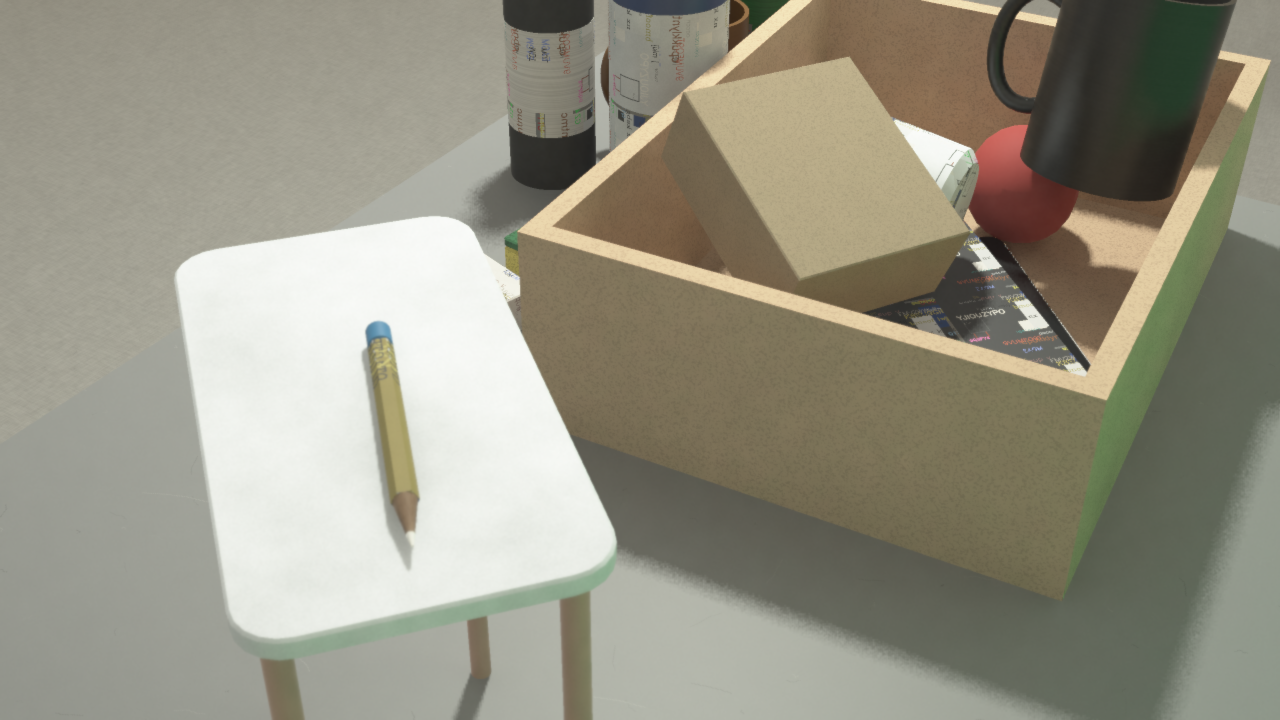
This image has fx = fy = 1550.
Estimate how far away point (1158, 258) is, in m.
0.767
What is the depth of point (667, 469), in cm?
82.0
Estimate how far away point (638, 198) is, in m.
0.876
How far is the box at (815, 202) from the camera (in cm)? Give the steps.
Physical span ≈ 14.0 cm
Edges: (733, 82), (885, 304)
Span in the image = √((885 - 733)² + (304 - 82)²) = 269 px
Distance = focal length · physical span / span in the image = 1550 · 14.0 / 269 = 80.7 cm
